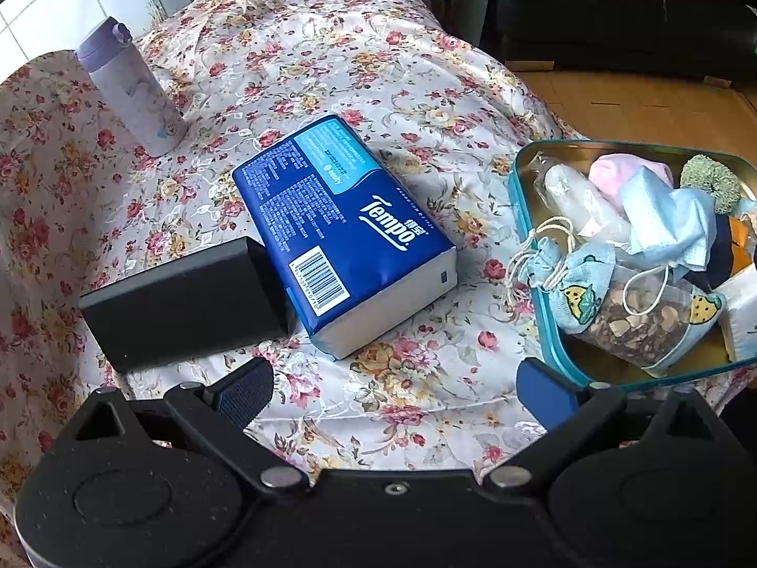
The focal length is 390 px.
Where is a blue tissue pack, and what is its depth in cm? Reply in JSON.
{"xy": [342, 228], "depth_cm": 21.7}
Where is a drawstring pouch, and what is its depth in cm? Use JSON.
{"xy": [619, 307], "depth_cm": 18.1}
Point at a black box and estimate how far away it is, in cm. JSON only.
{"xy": [185, 304], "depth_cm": 22.6}
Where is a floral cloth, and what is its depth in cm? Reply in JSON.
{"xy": [342, 50], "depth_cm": 41.9}
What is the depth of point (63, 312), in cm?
27.7
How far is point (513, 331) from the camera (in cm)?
23.6
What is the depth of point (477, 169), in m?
0.30
